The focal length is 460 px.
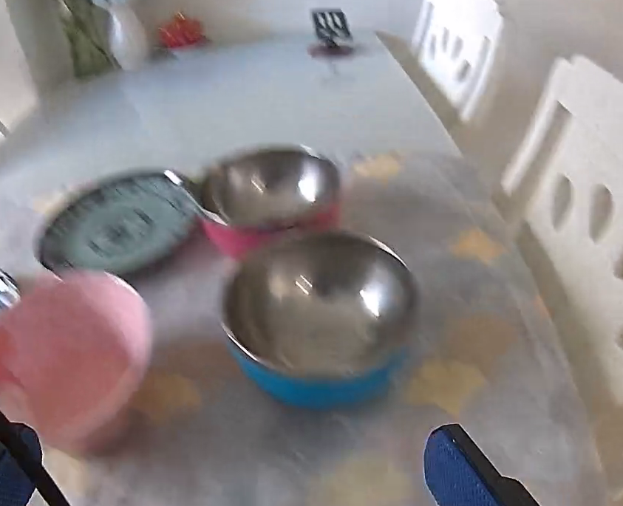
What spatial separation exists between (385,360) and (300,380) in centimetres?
4.7

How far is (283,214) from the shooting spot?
15.38 inches

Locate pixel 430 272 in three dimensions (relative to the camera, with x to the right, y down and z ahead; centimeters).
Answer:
(10.0, 1.5, 37.4)

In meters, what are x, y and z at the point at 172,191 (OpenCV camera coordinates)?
(-0.147, -0.067, 0.470)

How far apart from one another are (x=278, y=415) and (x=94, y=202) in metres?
0.33

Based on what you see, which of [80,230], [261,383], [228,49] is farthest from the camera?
[228,49]

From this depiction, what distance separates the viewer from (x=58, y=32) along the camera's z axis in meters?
0.86

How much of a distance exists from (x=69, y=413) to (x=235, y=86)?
622 mm

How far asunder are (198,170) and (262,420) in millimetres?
335

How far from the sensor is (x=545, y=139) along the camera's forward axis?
441mm

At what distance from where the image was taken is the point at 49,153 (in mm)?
608

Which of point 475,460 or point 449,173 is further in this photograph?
point 449,173

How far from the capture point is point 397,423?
0.894 feet

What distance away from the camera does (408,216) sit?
1.422 feet

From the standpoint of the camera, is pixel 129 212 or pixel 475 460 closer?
pixel 475 460

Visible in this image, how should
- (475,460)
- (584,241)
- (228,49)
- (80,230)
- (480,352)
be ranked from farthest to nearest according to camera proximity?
(228,49), (80,230), (584,241), (480,352), (475,460)

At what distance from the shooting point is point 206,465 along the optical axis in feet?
0.82

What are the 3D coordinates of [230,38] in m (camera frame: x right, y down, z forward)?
(-0.167, -0.508, 0.976)

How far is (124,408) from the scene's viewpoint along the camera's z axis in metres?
0.24

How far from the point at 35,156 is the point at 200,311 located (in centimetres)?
47.0

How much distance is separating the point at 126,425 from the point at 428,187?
36.6 cm

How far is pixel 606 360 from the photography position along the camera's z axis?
31.3 centimetres

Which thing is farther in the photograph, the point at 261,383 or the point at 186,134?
the point at 186,134
